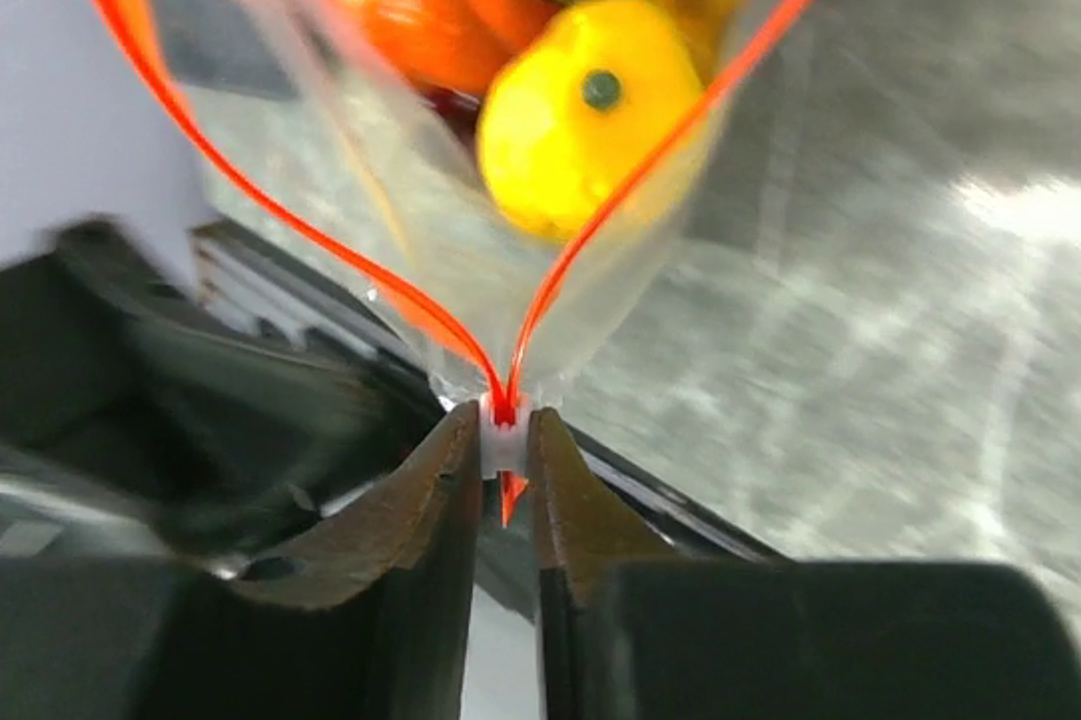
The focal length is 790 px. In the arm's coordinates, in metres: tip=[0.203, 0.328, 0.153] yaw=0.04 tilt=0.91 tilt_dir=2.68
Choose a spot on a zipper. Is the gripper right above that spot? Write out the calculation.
Zipper: at (501, 403)
Where the gripper would land: (877, 242)
Gap right in the image ~ 0.002 m
Gap up in the image ~ 0.008 m, ignoring height (the point only appears below the landing spot because of the viewpoint)
Image right, in the arm's axes = (cos(yaw), sin(yaw)) = (cos(0.04), sin(0.04)) = (0.999, 0.040)
Image up, in the arm's axes = (-sin(yaw), cos(yaw)) = (-0.040, 0.999)
Move = gap right * image right + gap up * image up = 0.002 * (0.999, 0.040) + 0.008 * (-0.040, 0.999) = (0.002, 0.008) m
Goal = tip + move = (0.203, 0.328) + (0.002, 0.008) = (0.205, 0.336) m
Distance to move = sqrt(0.002**2 + 0.008**2) = 0.008 m
Lined up (within 0.02 m)? 0.008 < 0.02, so yes
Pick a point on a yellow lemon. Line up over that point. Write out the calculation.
Yellow lemon: at (581, 124)
Where the gripper would land: (877, 242)
Gap right in the image ~ -0.028 m
Gap up in the image ~ 0.045 m
Image right, in the arm's axes = (cos(yaw), sin(yaw)) = (cos(0.04), sin(0.04)) = (0.999, 0.040)
Image up, in the arm's axes = (-sin(yaw), cos(yaw)) = (-0.040, 0.999)
Move = gap right * image right + gap up * image up = -0.028 * (0.999, 0.040) + 0.045 * (-0.040, 0.999) = (-0.030, 0.044) m
Goal = tip + move = (0.203, 0.328) + (-0.030, 0.044) = (0.173, 0.372) m
Distance to move = sqrt((-0.030)**2 + 0.044**2) = 0.053 m
Lined up before the move (within 0.02 m)? 0.053 >= 0.02, so no
